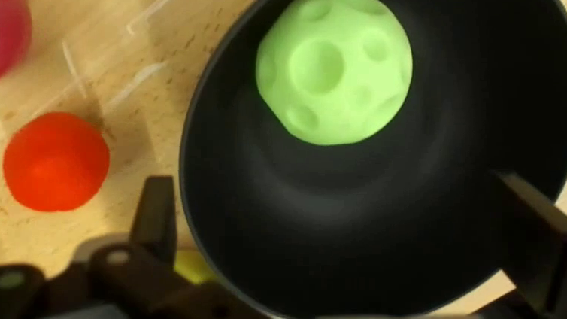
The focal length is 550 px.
the camera and the black bowl near 444,153 less than 60 centimeters apart?
Answer:
yes
Identify the one closer to the camera: the spot at 97,253 or the light green dimpled ball near 335,66.
Answer:
the spot at 97,253
How far back from the lens is the spot at 63,309? Measure in cm.
Answer:
approx. 9.7 centimeters
I want the one farther from the camera, the spot at 4,232 or the spot at 56,128.
Answer:
the spot at 4,232
The spot at 192,47 — depth? Measure in cm.
Answer:
approx. 25.7 centimeters
How far does the black bowl near 444,153 sit from the spot at 4,232? Measure in cm.
Answer:
approx. 23.1 centimeters
